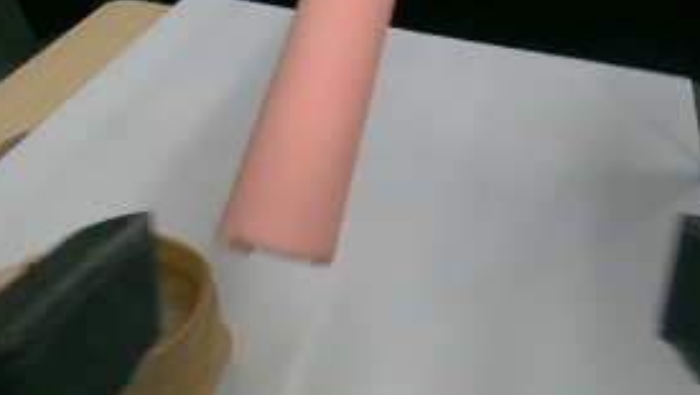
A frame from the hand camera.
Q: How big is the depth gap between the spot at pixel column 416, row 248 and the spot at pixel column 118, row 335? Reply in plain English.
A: The additional distance from the camera to the spot at pixel column 416, row 248, beyond the spot at pixel column 118, row 335, is 28.1 centimetres.
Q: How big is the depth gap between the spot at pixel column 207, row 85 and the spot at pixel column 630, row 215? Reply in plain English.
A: The additional distance from the camera to the spot at pixel column 207, row 85, beyond the spot at pixel column 630, row 215, is 10.1 centimetres.
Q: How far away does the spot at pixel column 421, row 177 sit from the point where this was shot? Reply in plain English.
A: The range from the camera to the spot at pixel column 421, row 177 is 40.5 centimetres.
